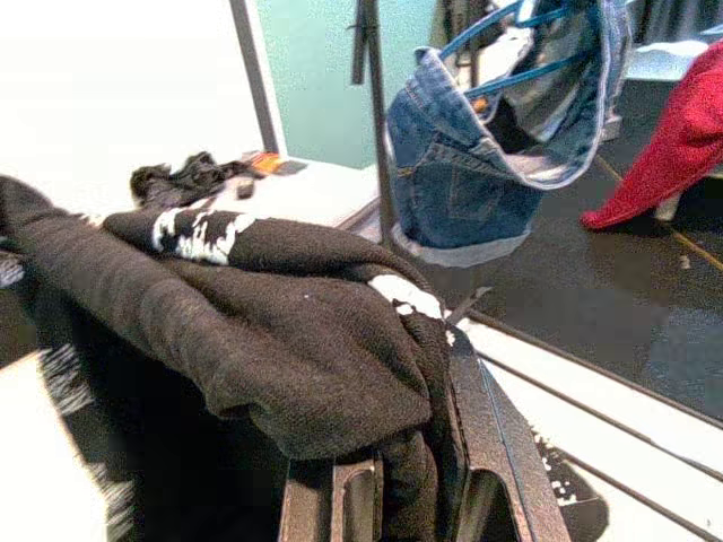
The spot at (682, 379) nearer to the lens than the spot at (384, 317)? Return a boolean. false
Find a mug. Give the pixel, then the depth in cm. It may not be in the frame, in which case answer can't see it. can't see it
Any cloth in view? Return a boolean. true
